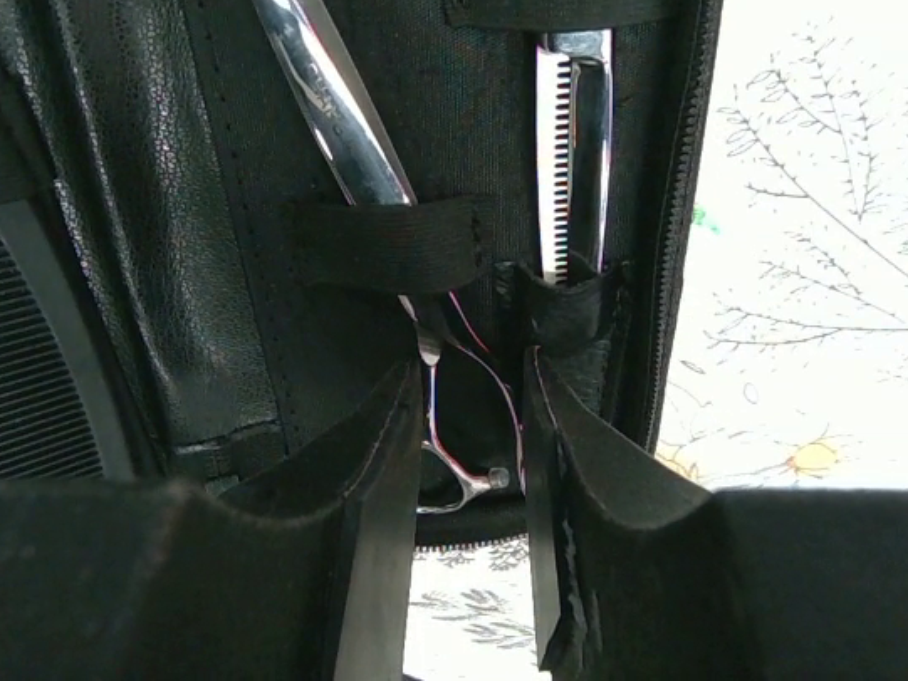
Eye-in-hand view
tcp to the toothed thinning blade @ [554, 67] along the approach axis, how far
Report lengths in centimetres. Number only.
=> 2.0
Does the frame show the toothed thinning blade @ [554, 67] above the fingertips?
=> Yep
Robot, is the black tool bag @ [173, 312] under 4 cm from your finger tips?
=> Nope
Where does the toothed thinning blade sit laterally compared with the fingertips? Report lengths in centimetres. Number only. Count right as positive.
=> +1.4
